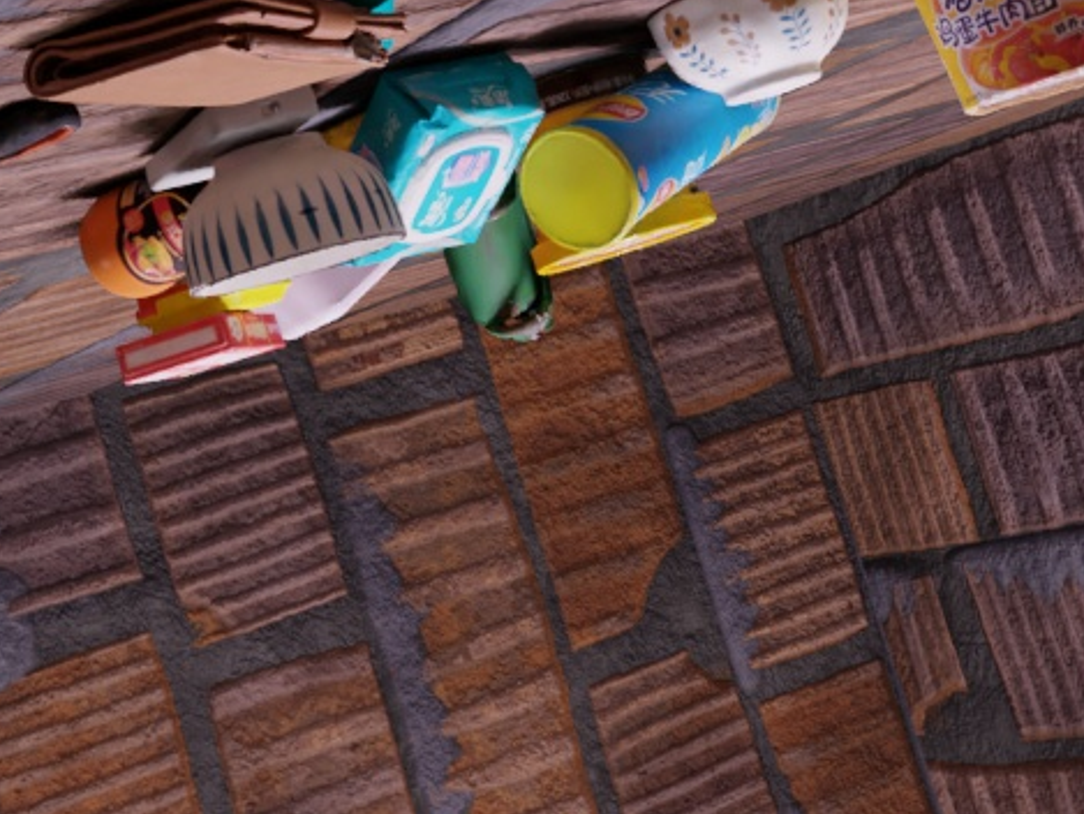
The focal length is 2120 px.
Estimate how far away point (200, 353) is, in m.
1.383
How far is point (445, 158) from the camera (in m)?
1.138
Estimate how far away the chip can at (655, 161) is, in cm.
123.7
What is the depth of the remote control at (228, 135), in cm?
110.8
